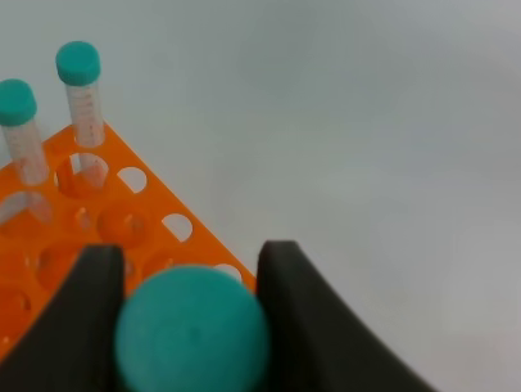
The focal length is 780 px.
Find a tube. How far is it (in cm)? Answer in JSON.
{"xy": [193, 342], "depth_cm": 9.7}
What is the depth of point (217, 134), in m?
0.493
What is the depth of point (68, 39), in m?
0.546
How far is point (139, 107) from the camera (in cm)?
50.7
